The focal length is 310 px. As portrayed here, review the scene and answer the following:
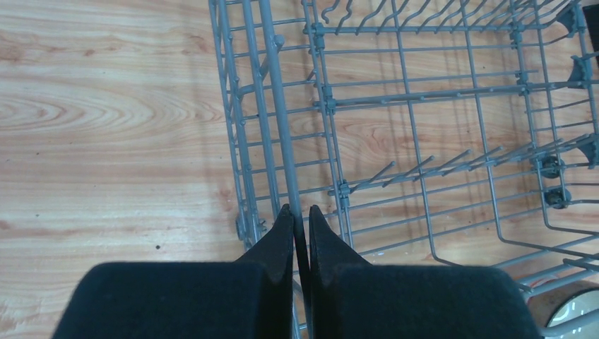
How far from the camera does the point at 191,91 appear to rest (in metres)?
0.346

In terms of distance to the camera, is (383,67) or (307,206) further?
(383,67)

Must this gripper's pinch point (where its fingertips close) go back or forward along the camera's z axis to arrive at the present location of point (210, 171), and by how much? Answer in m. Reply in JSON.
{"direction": "forward", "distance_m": 0.197}

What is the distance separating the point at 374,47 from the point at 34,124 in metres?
0.402

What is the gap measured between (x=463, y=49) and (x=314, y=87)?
25.0cm

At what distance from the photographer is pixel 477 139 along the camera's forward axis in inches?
17.81

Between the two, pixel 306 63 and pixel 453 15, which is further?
pixel 453 15

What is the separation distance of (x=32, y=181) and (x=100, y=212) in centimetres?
6.9

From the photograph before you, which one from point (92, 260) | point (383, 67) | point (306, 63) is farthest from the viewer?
point (383, 67)

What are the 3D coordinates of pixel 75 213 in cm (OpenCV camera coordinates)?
(-23.4, 4.2, 30.7)

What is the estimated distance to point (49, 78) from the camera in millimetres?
308

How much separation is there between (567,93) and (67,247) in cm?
74.5

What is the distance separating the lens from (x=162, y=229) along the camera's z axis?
329 mm

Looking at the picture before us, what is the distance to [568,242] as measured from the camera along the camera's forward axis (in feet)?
1.562

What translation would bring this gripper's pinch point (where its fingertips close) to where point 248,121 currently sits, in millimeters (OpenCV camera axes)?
(-66, -79, 211)

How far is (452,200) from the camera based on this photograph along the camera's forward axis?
43.0cm

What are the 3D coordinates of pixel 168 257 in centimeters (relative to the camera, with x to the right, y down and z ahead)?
(-14.8, 9.2, 32.8)

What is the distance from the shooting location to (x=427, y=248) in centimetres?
41.7

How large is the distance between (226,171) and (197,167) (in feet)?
0.105

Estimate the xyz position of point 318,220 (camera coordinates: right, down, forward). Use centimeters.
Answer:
(0.5, 1.9, 11.9)

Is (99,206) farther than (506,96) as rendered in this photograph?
No

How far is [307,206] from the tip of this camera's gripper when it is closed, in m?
0.225

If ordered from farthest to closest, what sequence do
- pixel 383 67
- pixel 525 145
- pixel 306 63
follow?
pixel 525 145 → pixel 383 67 → pixel 306 63

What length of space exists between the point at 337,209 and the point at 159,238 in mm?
204

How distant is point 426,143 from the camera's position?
1.402 feet

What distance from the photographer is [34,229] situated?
29.7cm

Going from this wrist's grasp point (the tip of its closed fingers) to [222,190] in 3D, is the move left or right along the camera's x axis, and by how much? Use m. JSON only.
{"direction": "left", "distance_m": 0.094}
